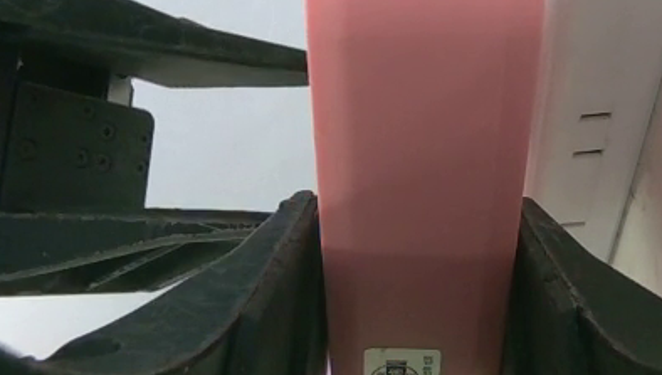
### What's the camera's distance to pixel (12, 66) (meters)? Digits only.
0.214

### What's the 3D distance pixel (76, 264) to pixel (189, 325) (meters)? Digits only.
0.130

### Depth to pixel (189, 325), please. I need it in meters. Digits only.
0.083

